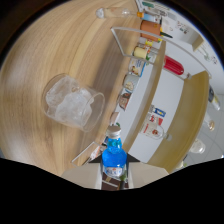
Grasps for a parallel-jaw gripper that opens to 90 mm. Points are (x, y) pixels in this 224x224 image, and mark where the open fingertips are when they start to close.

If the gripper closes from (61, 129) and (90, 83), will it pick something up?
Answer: Yes

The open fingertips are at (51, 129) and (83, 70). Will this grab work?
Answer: No

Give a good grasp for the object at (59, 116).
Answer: [[65, 131], [90, 79]]

